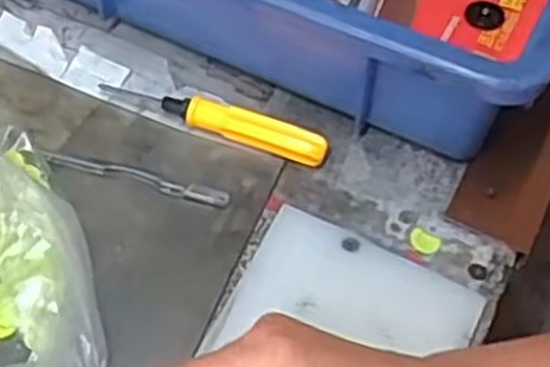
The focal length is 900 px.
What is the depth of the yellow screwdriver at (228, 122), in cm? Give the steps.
Opposite edges: (98, 85), (327, 161)
Physical size across the view ≈ 11.9 cm
Size in the image = sqrt((327 - 98)^2 + (161 - 85)^2) = 241 px
Depth = focal length * physical size / size in the image = 900 * 11.9 / 241 = 44.4 cm
